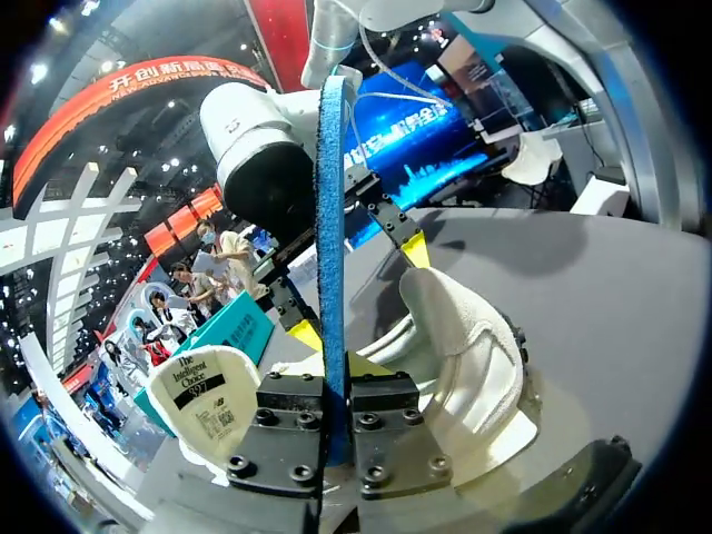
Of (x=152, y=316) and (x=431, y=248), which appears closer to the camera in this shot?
(x=431, y=248)

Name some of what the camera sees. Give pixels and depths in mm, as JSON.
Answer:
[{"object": "insole", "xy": [329, 221], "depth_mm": 71}]

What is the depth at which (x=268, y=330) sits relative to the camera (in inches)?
24.32

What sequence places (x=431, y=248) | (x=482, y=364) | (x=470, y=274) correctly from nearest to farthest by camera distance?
(x=482, y=364)
(x=470, y=274)
(x=431, y=248)

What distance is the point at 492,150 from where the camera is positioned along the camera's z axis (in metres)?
2.980

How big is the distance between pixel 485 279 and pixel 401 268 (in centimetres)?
21.8

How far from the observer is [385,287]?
0.436 metres

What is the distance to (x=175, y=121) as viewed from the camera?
131.83 inches

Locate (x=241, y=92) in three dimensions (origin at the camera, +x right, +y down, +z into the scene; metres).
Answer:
(-0.137, -0.223, 0.219)

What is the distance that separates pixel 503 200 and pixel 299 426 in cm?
280.5

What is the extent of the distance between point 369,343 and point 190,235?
636.8 centimetres

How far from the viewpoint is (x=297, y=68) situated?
350.3cm

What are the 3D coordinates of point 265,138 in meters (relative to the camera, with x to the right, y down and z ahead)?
(-0.054, -0.083, 0.130)

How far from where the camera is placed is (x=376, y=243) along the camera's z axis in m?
0.778

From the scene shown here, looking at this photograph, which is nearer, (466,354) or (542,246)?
(466,354)

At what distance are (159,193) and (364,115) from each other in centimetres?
588.9

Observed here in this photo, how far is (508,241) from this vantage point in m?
0.283

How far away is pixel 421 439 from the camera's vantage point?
54 millimetres
